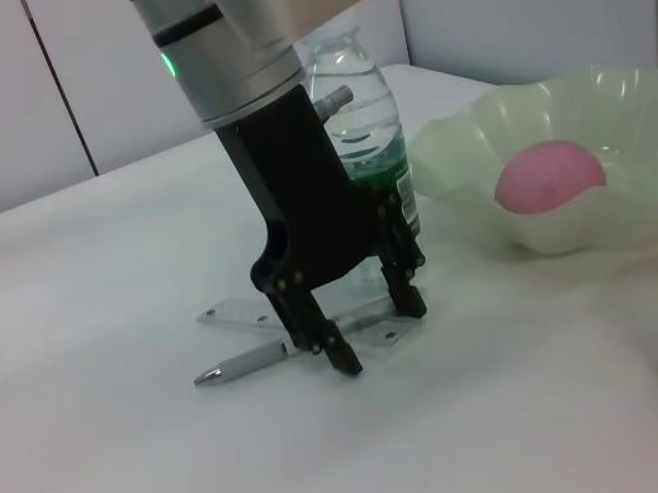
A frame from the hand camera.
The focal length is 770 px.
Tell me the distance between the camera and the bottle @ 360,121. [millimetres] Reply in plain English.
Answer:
About 446 mm.
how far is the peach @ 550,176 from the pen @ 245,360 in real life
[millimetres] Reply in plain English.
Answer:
213 mm
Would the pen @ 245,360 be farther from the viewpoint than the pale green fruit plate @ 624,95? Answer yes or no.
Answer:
No.
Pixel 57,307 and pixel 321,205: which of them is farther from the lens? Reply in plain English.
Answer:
Pixel 57,307, it's more distant.
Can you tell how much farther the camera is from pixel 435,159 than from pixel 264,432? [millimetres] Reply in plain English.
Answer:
It's 157 mm farther away.
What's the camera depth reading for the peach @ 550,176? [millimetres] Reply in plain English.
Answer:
465 mm or so.
